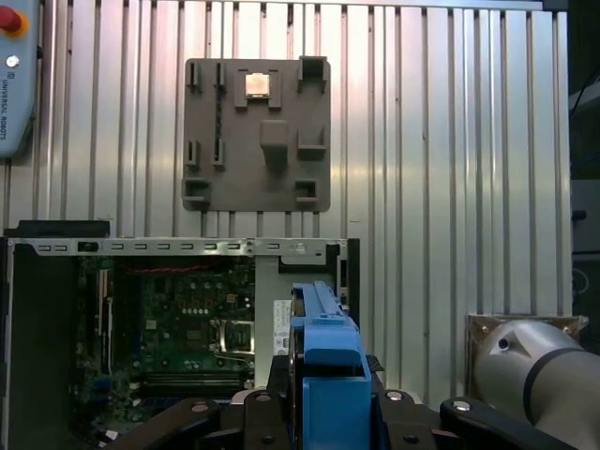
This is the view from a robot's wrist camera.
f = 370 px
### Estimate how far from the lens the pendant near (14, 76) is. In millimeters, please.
The z-distance from the camera to the pendant near (14, 76) is 490 mm.

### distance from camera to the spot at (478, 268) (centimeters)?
The spot at (478, 268) appears at a camera distance of 53.7 cm.

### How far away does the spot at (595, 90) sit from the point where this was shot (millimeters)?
The spot at (595, 90) appears at a camera distance of 1154 mm.

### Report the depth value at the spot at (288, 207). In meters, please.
Seen from the camera, the spot at (288, 207) lies at a depth of 0.526 m.

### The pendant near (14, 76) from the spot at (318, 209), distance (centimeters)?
The vector from the pendant near (14, 76) to the spot at (318, 209) has a length of 44.5 cm.

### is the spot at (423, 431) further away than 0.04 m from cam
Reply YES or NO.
YES.

